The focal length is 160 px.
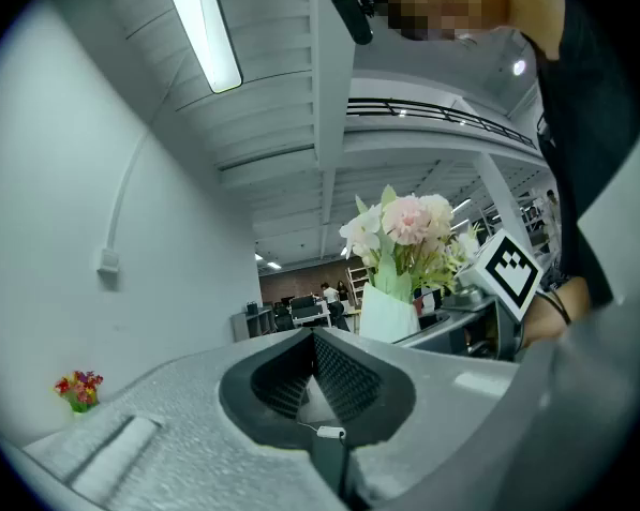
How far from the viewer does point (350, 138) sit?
1.56 m

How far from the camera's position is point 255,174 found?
5.470ft

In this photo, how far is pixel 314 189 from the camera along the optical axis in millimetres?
2426

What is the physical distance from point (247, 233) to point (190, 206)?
1.15 metres

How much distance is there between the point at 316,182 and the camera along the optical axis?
2314 mm

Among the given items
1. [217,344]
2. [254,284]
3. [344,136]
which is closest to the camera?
[217,344]

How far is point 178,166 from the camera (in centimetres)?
92.9

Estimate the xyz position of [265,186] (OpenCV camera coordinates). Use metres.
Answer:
(-0.783, -0.984, 2.146)

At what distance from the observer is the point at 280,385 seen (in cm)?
7.4

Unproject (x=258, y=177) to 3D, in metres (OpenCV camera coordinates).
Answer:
(-0.698, -0.895, 1.675)

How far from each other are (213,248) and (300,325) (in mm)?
3101

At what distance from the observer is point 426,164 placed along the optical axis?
89.06 inches

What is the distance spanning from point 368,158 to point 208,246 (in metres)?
1.95

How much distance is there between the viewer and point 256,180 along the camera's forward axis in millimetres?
1680

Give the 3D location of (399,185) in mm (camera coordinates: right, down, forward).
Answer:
(1539, -1341, 2811)

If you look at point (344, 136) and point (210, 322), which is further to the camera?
point (344, 136)

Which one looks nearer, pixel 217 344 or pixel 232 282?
pixel 217 344

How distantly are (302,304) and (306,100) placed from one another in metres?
4.03

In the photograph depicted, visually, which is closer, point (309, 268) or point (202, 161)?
point (202, 161)

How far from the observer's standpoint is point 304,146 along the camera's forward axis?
1649 mm

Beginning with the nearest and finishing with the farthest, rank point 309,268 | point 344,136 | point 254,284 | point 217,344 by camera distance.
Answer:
1. point 217,344
2. point 344,136
3. point 254,284
4. point 309,268

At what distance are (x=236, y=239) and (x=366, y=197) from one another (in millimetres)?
2416

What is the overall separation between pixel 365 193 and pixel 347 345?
313.6cm
